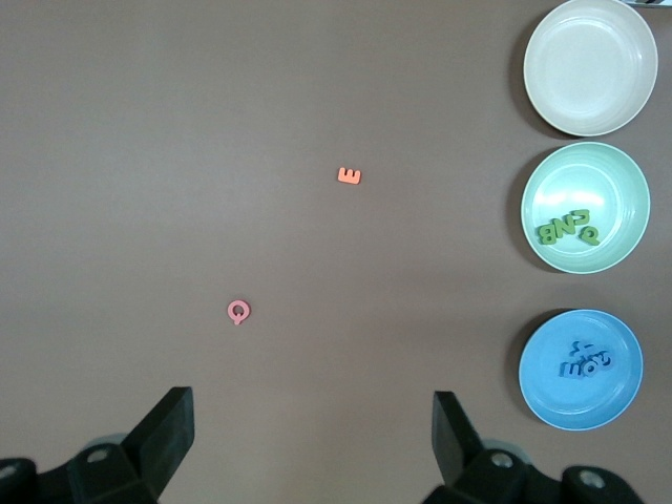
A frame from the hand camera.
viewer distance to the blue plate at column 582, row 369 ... 0.650 m
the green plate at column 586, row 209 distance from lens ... 0.624 m
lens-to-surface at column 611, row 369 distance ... 0.652 m
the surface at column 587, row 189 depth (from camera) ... 0.626 m
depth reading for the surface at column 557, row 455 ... 0.671 m
